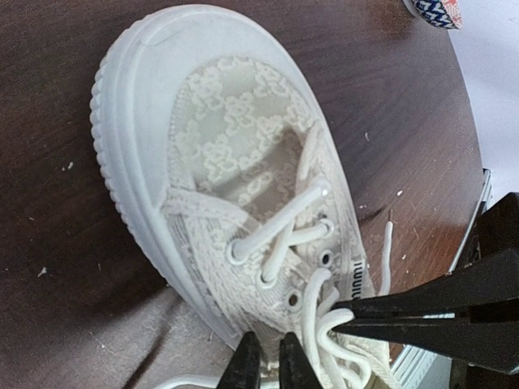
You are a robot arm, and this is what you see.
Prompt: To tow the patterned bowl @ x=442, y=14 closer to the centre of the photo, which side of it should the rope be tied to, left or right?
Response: left

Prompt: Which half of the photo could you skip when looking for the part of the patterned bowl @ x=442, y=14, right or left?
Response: left

